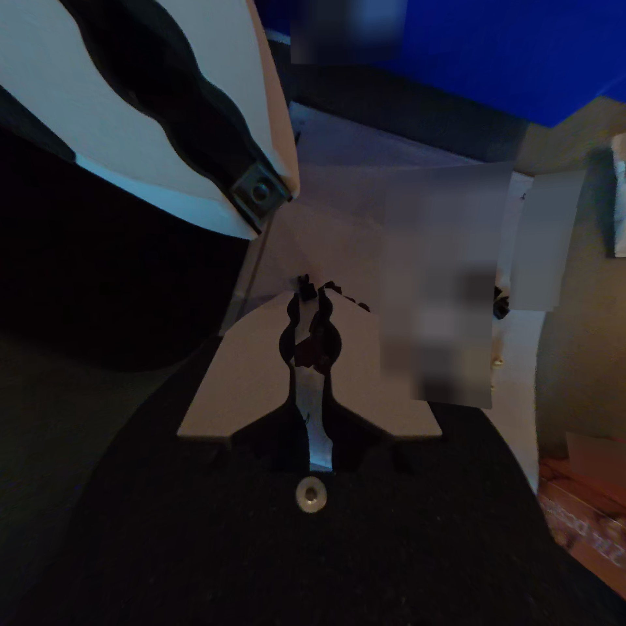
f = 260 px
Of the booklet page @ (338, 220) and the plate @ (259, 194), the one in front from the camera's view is the plate.
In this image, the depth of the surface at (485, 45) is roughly 5 in.
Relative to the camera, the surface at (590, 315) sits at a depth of 6 in.
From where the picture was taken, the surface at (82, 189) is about 5 in away.
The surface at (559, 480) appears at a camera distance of 5 in.
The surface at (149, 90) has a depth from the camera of 4 in.
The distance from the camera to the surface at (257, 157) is 4 in.
